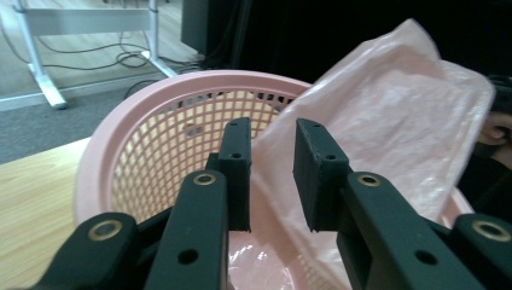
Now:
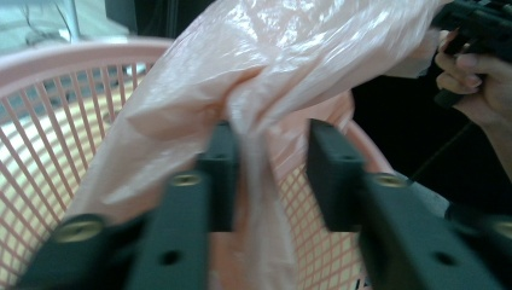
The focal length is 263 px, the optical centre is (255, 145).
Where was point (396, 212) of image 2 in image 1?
on the gripper
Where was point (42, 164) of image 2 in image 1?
[163, 163]
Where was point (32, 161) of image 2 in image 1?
[159, 160]
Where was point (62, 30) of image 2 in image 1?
[144, 52]
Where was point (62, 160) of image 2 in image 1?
[174, 161]
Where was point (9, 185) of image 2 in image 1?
[146, 176]
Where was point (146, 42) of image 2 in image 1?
[247, 74]
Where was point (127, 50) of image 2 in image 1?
[233, 79]
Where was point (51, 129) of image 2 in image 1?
[173, 137]
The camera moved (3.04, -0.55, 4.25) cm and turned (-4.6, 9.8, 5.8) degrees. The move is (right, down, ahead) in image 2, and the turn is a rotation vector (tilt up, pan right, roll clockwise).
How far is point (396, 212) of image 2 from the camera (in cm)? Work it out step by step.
In image 1: it moves with the camera, so can't triangulate
Depth ≈ 6.3 cm
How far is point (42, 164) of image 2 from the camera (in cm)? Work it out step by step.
In image 1: (163, 163)
Lens distortion: small
Without the rotation = (163, 163) rotated by (4.6, -9.8, -5.8) degrees = (111, 155)
Shift in x = 111 − 42 = 69 px
Pixels from centre = 111 − 255 = -144 px
Depth = (focal length × move right − pixels from centre × move ahead) ÷ shift = (263 × 3.04 − (-144) × 4.25) ÷ 69 = (799.52 − (-612)) ÷ 69 = 1411.52 ÷ 69 = 20.5 cm
